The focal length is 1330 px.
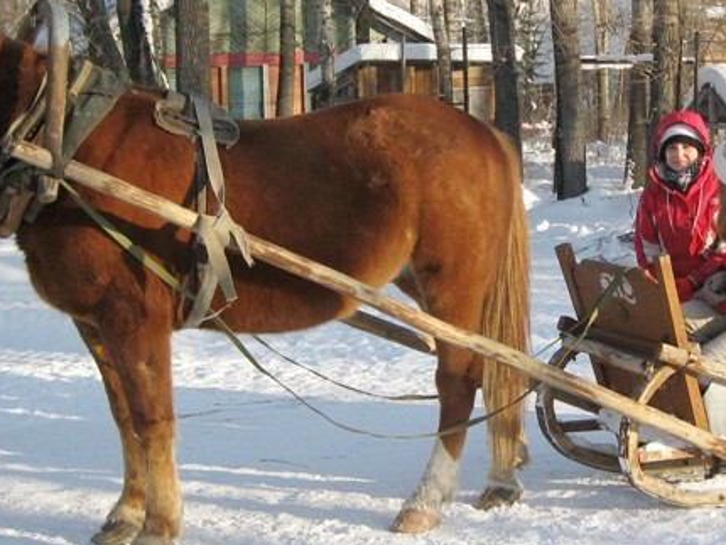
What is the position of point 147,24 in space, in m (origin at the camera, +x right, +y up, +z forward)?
(-2.34, 2.73, 14.90)

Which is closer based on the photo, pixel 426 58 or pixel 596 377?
pixel 596 377

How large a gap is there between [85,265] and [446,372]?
1.49 m

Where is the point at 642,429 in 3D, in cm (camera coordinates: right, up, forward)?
(110, -62, 523)

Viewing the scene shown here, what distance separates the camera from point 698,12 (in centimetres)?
2577

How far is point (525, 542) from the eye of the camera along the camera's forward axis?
494 centimetres

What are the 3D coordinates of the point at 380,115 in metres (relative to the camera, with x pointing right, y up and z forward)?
(0.07, 0.62, 5.32)

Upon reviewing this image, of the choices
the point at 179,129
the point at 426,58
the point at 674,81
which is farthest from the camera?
the point at 426,58

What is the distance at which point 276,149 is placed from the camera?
532 cm

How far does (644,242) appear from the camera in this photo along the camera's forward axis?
595 centimetres

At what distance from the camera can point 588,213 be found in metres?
15.9

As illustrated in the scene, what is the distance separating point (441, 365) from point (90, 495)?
165 cm

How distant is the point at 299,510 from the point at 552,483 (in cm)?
109

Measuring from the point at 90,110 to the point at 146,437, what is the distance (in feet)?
3.99

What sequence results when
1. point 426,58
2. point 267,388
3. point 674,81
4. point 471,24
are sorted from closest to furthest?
point 267,388 < point 674,81 < point 426,58 < point 471,24

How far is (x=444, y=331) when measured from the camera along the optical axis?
16.3ft

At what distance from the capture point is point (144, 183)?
16.8 feet

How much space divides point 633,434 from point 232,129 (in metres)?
1.93

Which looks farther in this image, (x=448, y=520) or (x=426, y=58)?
(x=426, y=58)

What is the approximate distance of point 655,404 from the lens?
530 centimetres

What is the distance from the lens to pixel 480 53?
101 ft

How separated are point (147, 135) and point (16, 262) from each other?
8293 mm

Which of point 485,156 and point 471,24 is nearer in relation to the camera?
point 485,156
